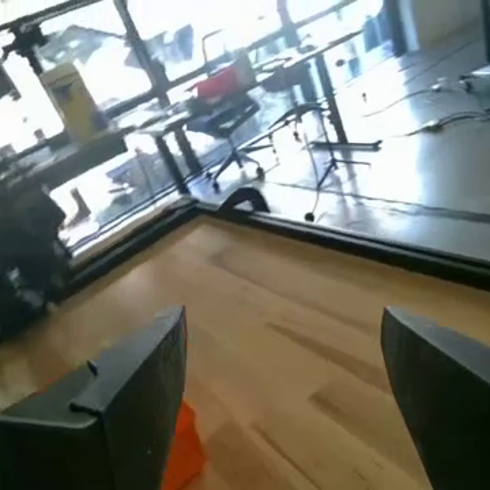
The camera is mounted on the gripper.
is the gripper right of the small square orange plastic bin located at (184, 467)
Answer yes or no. Yes.
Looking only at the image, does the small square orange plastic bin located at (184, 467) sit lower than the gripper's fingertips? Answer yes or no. Yes.
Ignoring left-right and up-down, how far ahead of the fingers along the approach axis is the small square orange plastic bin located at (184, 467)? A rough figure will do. 16 cm.
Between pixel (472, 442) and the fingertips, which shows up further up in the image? The fingertips.
